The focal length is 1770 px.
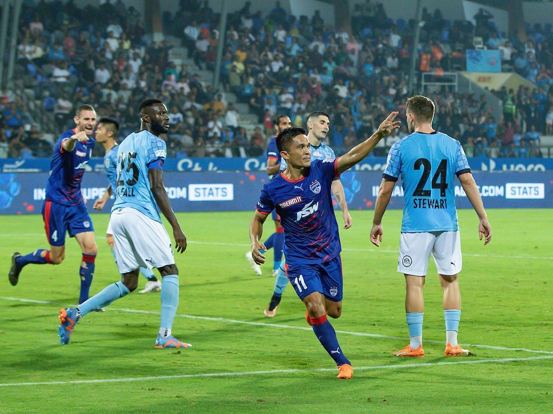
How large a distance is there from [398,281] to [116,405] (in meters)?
14.2

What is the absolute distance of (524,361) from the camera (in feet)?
46.3

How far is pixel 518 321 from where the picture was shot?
1821cm

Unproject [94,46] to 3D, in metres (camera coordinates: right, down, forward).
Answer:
(-6.55, -5.79, 63.86)

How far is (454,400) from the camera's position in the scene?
1149cm

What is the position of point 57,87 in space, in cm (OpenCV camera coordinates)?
(-740, -405, 5995)

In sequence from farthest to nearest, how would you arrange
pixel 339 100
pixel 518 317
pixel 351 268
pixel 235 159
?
pixel 339 100, pixel 235 159, pixel 351 268, pixel 518 317

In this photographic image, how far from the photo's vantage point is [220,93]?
63645 millimetres

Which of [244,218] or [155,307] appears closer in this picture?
[155,307]

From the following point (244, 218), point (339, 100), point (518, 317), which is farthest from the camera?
point (339, 100)

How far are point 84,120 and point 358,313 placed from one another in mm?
3675

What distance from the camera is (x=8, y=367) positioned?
13983 millimetres

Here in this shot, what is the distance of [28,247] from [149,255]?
18683mm

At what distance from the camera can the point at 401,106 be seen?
235ft

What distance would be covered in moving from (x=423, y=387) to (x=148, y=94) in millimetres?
50113

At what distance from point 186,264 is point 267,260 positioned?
72.7 inches

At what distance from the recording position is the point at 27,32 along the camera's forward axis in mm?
61616

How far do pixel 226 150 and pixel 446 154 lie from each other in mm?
43583

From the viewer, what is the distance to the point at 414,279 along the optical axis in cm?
1482

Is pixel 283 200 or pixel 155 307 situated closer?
pixel 283 200

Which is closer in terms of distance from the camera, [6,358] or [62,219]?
[6,358]

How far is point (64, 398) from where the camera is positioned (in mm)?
11820

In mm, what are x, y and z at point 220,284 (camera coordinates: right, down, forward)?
(-782, 1083, 24784)
